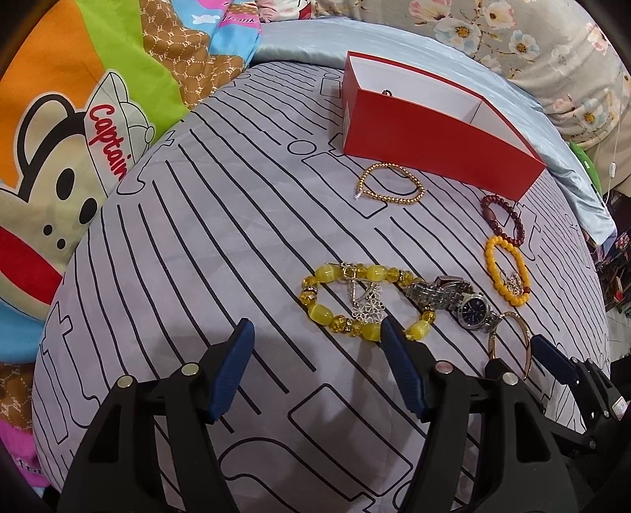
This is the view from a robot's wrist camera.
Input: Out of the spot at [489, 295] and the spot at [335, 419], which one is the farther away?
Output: the spot at [489, 295]
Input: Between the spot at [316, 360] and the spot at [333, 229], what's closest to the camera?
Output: the spot at [316, 360]
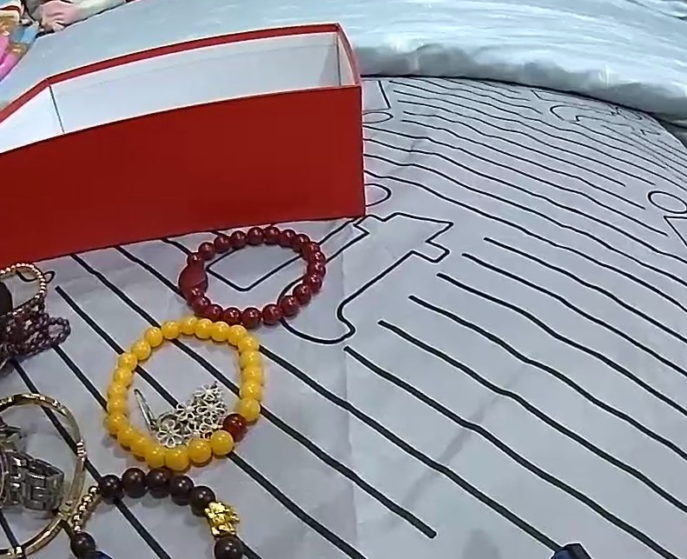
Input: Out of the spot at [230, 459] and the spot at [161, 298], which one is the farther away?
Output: the spot at [161, 298]
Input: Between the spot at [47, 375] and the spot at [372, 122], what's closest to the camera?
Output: the spot at [47, 375]
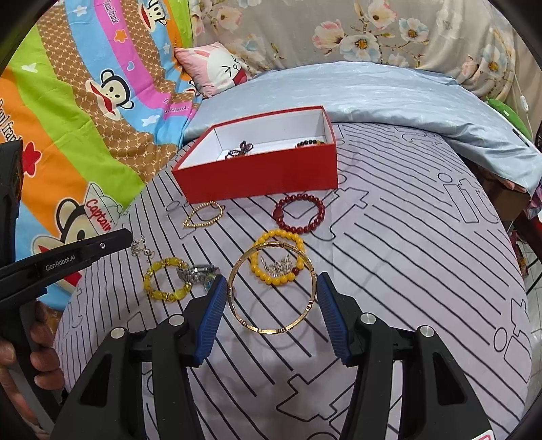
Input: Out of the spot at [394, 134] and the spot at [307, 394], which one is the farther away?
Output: the spot at [394, 134]
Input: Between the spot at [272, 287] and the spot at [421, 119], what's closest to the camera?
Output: the spot at [272, 287]
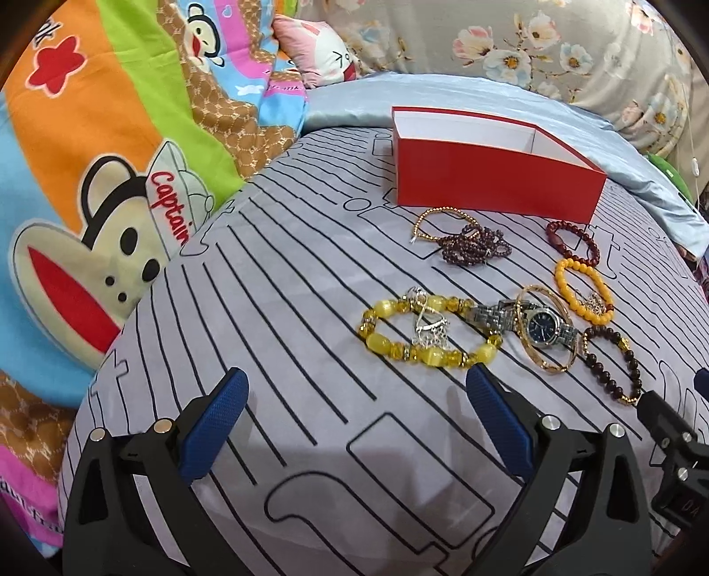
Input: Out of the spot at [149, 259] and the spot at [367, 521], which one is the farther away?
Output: the spot at [149, 259]
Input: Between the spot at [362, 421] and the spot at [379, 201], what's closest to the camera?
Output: the spot at [362, 421]
